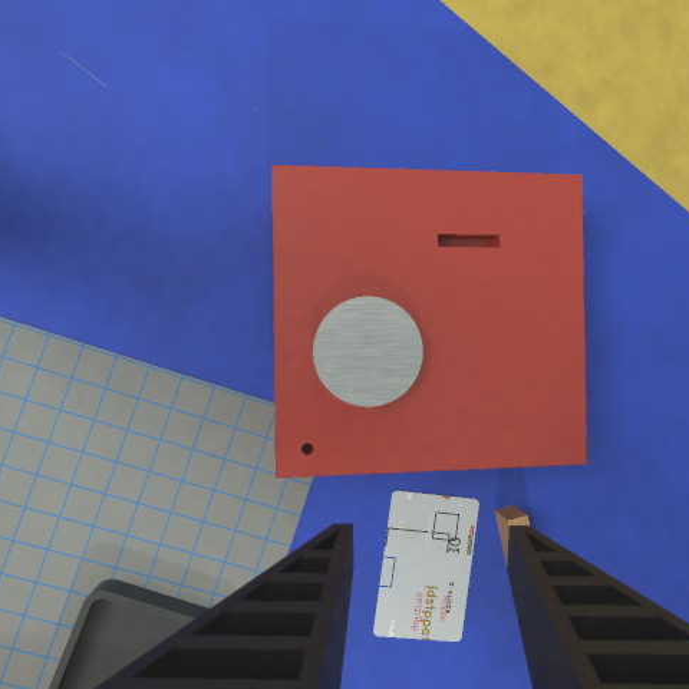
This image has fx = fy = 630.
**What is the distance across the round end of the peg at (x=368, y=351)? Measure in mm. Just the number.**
53

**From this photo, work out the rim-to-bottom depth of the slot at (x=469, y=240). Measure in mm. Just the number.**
13

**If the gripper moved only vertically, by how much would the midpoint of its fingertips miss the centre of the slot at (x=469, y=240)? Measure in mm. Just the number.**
116

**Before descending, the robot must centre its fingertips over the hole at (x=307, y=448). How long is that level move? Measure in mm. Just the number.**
27

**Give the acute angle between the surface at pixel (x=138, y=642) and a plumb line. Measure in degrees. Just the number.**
90

